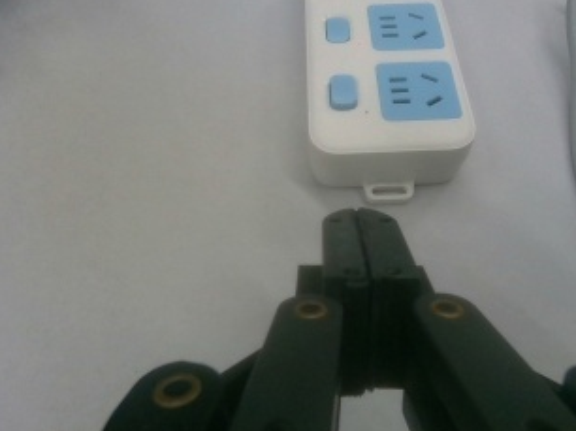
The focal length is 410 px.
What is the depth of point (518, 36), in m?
0.238
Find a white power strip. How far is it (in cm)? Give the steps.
Position in the image: (390, 113)
Opposite edges: (309, 96), (465, 93)
Apparent size = sqrt((465 - 309)**2 + (96 - 93)**2) = 156 px
Real size ~ 6.9 cm
Distance from the camera = focal length * real size / apparent size = 410 * 6.9 / 156 = 18.1 cm
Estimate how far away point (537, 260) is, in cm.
17.5
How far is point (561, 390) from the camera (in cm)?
5.8
